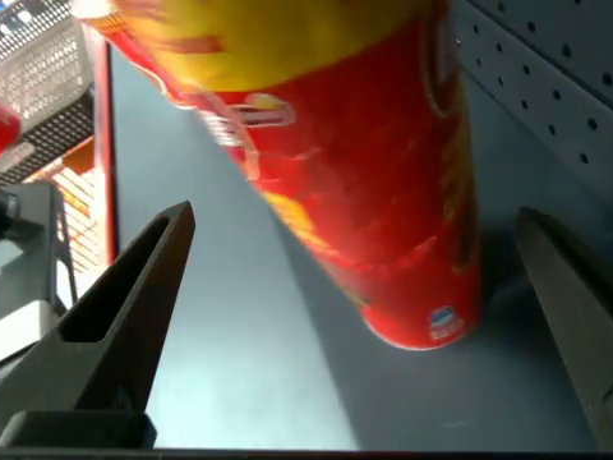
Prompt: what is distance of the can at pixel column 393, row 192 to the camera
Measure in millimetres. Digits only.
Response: 100

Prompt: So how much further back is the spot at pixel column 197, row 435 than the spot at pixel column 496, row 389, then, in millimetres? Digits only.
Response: 42

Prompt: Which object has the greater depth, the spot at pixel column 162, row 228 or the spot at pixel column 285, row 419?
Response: spot at pixel column 285, row 419

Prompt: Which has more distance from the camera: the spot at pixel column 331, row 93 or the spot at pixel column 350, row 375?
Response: spot at pixel column 350, row 375

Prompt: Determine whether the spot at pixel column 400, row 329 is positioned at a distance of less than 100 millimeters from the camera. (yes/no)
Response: No.

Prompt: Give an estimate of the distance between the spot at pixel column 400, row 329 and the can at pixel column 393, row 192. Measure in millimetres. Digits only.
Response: 97

